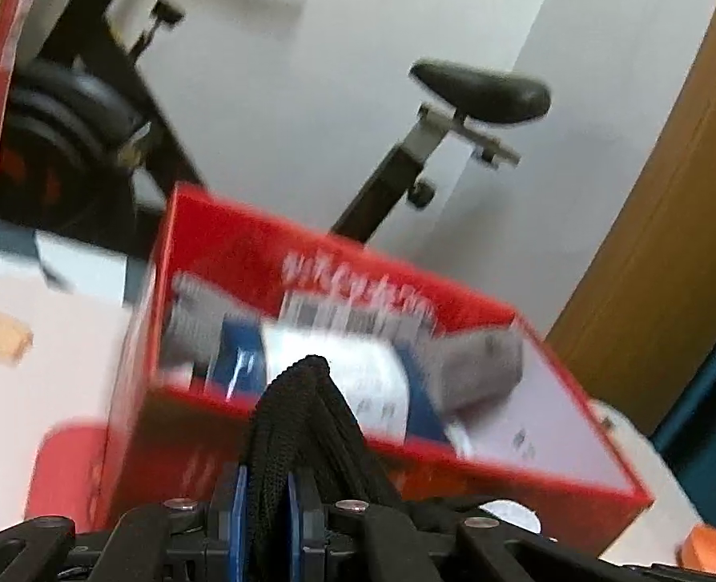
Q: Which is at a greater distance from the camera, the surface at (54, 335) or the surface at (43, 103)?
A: The surface at (43, 103)
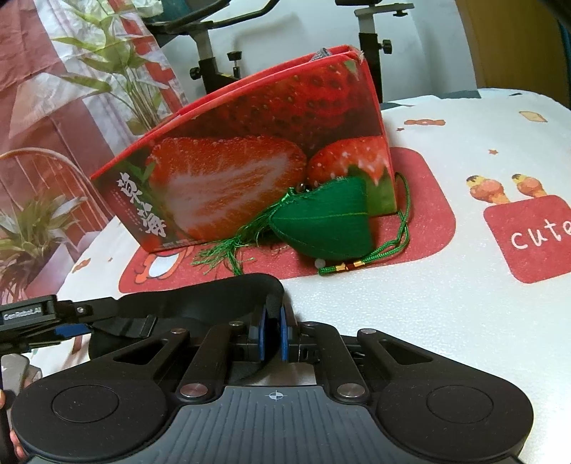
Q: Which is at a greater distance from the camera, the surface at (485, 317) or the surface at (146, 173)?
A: The surface at (146, 173)
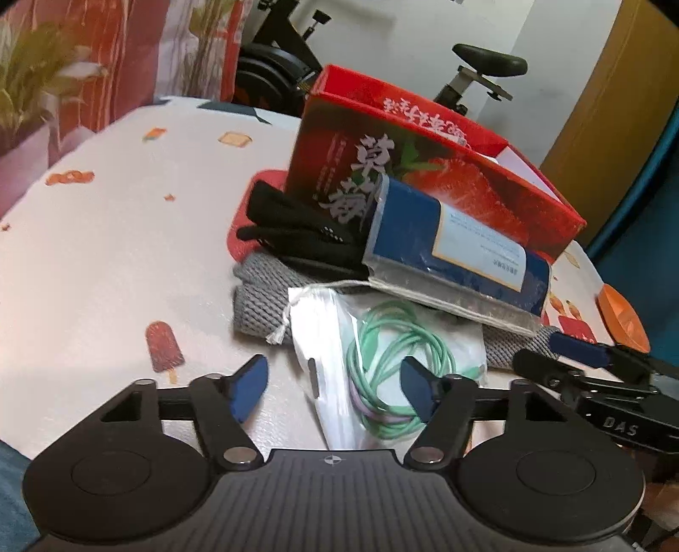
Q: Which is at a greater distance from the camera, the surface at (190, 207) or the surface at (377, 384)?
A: The surface at (190, 207)
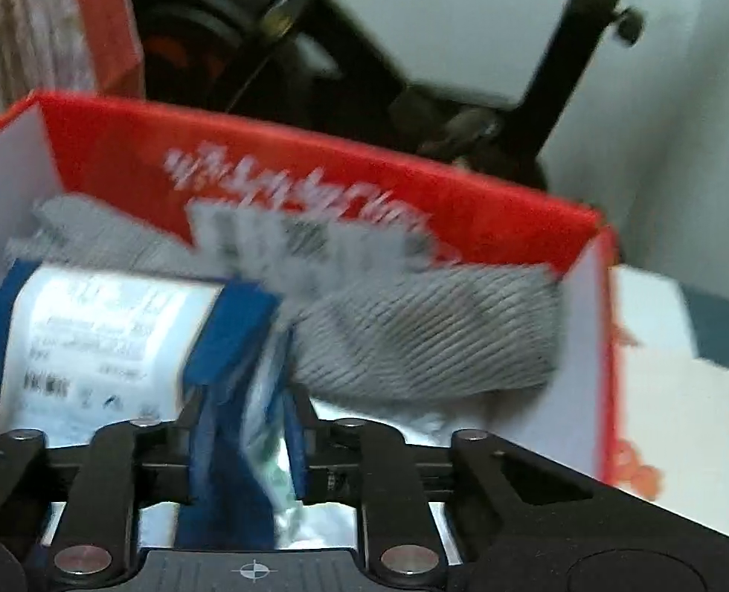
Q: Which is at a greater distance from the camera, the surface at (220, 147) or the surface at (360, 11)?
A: The surface at (360, 11)
